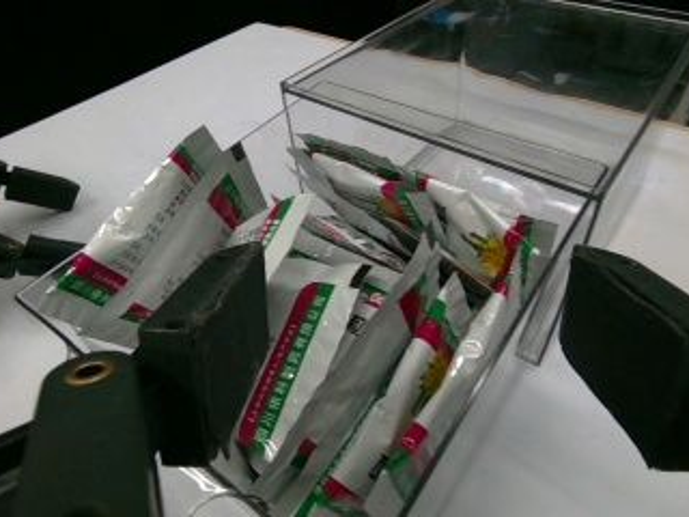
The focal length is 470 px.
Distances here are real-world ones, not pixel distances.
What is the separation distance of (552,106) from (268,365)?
29.2 cm

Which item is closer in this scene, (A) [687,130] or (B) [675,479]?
(B) [675,479]

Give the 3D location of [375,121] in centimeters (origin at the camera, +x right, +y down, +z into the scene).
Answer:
(1.4, -5.9, 20.1)

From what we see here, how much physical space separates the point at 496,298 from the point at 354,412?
5.1cm

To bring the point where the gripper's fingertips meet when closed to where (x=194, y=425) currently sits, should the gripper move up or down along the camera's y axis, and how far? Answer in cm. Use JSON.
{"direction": "down", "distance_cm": 1.8}

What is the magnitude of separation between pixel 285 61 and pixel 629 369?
508 mm

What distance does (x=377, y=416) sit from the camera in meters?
0.125

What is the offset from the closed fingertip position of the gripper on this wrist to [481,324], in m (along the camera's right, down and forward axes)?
(0.021, 0.012, 0.014)

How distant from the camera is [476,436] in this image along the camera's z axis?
0.688 ft

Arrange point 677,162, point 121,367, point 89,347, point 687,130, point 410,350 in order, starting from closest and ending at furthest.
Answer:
1. point 121,367
2. point 410,350
3. point 89,347
4. point 677,162
5. point 687,130

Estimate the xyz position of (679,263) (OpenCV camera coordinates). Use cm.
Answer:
(20.3, 0.3, 26.9)

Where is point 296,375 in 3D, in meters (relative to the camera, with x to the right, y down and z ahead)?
(-0.015, 0.037, 0.149)

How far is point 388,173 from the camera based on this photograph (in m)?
0.208

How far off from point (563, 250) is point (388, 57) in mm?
181

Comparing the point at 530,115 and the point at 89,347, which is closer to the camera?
the point at 89,347

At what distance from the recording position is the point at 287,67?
0.502 m

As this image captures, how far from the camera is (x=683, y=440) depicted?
67 millimetres

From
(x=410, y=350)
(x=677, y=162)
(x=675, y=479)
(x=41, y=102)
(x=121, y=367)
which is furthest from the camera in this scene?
(x=41, y=102)

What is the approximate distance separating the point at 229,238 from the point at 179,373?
0.136m

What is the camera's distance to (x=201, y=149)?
181 millimetres

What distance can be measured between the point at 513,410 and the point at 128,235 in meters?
0.182

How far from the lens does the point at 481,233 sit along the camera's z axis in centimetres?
20.2

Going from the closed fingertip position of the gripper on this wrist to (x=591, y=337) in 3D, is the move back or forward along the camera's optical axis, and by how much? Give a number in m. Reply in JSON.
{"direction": "back", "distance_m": 0.025}

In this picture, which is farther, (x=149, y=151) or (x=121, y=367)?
(x=149, y=151)

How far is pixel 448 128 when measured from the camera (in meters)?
0.388

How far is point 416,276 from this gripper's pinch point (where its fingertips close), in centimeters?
2.3

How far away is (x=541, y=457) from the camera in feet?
0.658
